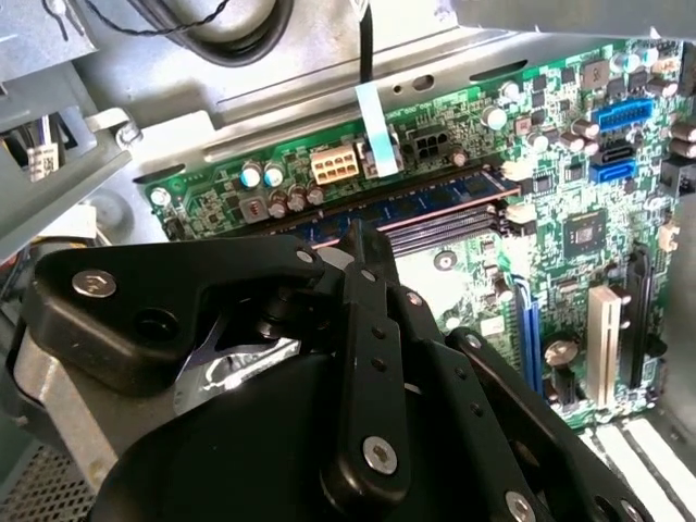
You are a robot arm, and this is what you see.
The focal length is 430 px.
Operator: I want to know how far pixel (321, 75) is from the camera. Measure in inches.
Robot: 7.3in
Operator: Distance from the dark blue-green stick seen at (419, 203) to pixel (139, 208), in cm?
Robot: 13.1cm
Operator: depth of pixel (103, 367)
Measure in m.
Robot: 0.064m
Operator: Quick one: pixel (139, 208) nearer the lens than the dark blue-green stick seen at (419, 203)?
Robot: no
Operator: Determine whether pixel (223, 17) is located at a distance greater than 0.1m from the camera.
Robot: yes
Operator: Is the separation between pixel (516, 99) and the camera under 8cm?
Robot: no
